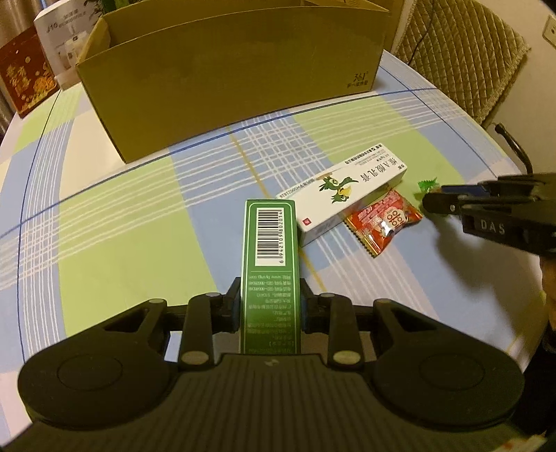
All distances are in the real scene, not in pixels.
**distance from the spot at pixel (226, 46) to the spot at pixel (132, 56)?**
The distance is about 3.2 inches.

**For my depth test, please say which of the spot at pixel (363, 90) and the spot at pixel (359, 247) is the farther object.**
The spot at pixel (363, 90) is deeper.

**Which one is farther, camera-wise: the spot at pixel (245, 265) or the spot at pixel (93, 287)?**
That's the spot at pixel (93, 287).

